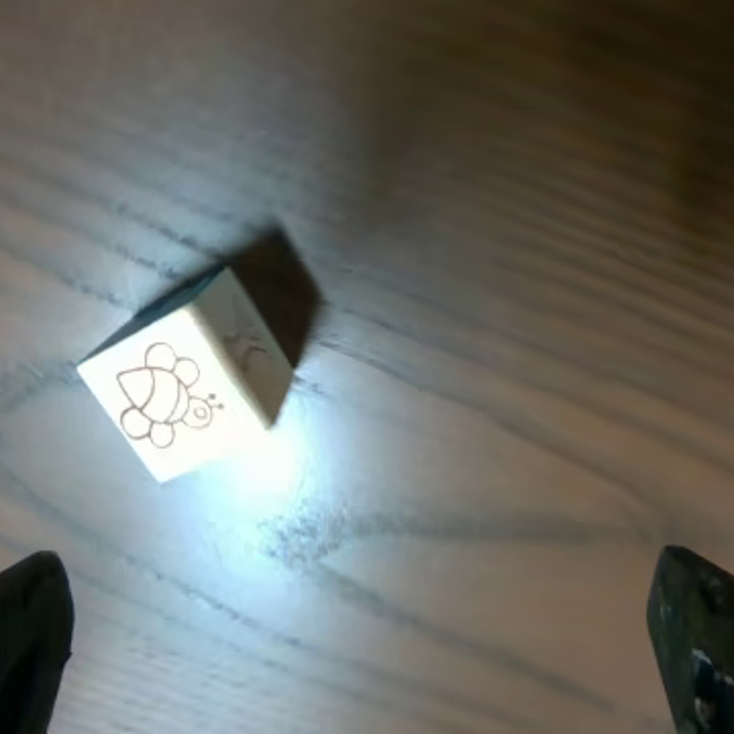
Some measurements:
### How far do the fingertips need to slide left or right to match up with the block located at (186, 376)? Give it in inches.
left 1.2

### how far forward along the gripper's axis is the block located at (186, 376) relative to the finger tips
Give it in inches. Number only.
1.7

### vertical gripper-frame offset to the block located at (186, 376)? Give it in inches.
up 0.6

